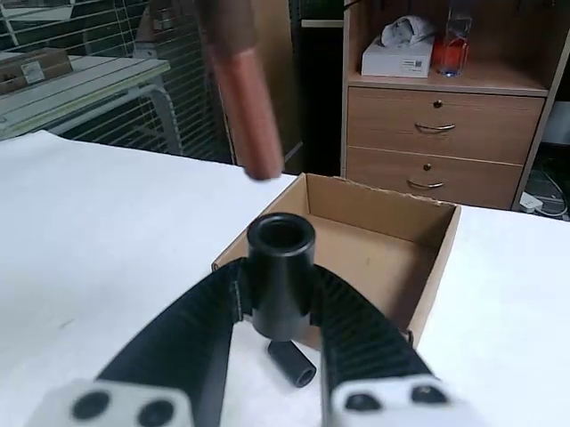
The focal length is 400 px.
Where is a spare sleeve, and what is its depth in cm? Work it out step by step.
Location: (292, 362)
Opposite edges: (280, 371), (301, 352)
Size in pixels = √((301 - 280)² + (371 - 352)²) = 28 px
True size ≈ 1.9 cm
Depth = focal length · true size / size in pixels = 400 · 1.9 / 28 = 27.1 cm
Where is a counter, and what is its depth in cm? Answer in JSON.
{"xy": [107, 221], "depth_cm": 45.0}
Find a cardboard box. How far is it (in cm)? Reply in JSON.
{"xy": [382, 201], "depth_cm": 38.0}
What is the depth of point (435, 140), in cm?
114.9
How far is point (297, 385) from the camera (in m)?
0.267
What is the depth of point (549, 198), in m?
1.739
